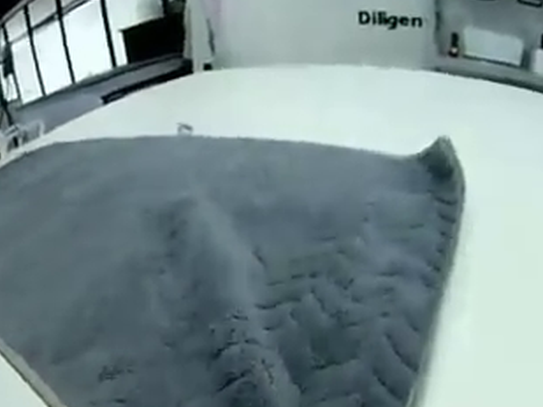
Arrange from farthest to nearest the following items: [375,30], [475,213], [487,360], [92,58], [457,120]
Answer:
[92,58] > [375,30] > [457,120] > [475,213] > [487,360]

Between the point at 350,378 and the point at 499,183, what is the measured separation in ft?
0.84

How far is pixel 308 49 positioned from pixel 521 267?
8.874 feet

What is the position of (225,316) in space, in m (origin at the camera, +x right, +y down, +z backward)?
(-0.021, 0.052, -0.166)

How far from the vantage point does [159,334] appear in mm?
165

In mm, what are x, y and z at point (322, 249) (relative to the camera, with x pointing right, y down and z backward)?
(29, 26, -208)

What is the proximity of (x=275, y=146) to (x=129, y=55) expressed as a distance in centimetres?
425.7

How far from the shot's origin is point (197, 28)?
8.133 ft

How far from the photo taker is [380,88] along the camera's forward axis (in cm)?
68.1

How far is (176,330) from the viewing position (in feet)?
0.54

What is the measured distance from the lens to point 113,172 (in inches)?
15.30

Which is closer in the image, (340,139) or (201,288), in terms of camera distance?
(201,288)

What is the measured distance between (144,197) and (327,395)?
0.796 ft

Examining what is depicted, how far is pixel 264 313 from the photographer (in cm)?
16.6

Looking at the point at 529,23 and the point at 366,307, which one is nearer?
the point at 366,307

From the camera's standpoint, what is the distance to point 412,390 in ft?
0.40

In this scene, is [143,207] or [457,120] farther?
[457,120]

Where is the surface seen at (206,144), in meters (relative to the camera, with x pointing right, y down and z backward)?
(-0.074, -0.070, -0.424)

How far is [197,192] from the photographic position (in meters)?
0.30

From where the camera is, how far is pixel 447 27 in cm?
212.9

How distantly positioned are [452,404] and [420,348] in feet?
0.09

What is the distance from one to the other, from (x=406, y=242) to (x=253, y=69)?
3.289ft

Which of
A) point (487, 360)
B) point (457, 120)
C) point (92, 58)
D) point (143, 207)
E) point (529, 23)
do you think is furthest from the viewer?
point (92, 58)
